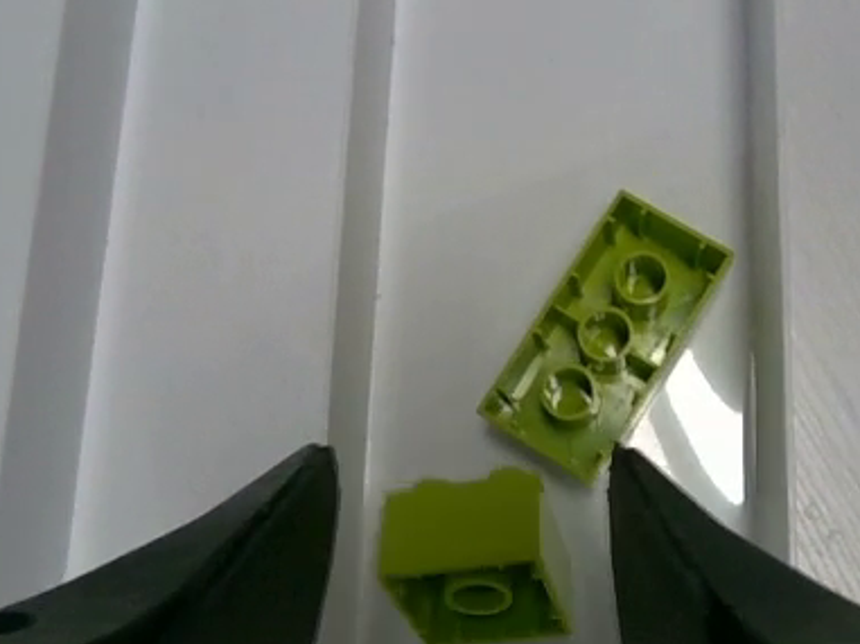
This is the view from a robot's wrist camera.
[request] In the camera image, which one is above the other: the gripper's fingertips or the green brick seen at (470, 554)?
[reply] the gripper's fingertips
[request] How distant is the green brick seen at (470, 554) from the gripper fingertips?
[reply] 3.6 cm
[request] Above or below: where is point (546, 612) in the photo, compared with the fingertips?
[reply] below
